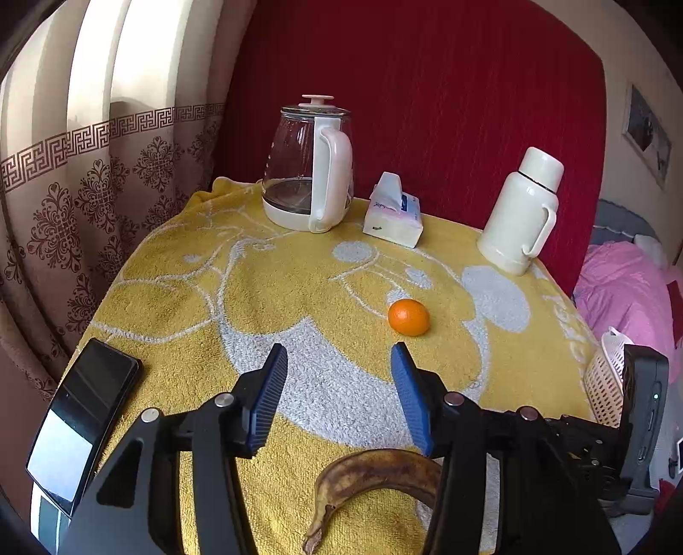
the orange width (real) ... 4.4 centimeters
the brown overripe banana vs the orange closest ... the brown overripe banana
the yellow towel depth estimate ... 26.4 centimeters
